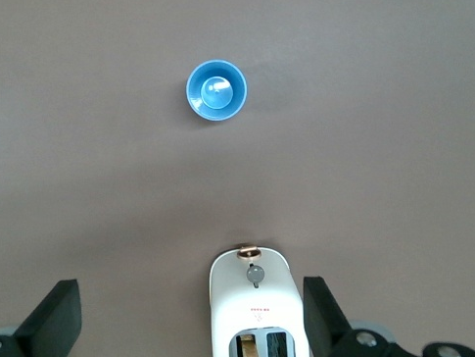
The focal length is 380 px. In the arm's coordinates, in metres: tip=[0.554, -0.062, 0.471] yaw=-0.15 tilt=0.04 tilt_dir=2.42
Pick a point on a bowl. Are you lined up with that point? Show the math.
Bowl: pixel (215, 85)
Spot straight below the gripper: (216, 155)
Gap right in the image: about 0.001 m
Gap up in the image: about 0.111 m
Image right, in the arm's axes = (cos(yaw), sin(yaw)) = (cos(-0.15), sin(-0.15)) = (0.989, -0.149)
Image up, in the arm's axes = (-sin(yaw), cos(yaw)) = (0.149, 0.989)
Move = gap right * image right + gap up * image up = 0.001 * (0.989, -0.149) + 0.111 * (0.149, 0.989) = (0.018, 0.110) m
Target = tip + move = (0.554, -0.062) + (0.018, 0.110) = (0.572, 0.048) m
Distance to move = sqrt(0.018^2 + 0.110^2) = 0.111 m
Lined up (within 0.02 m)? 0.111 >= 0.02, so no
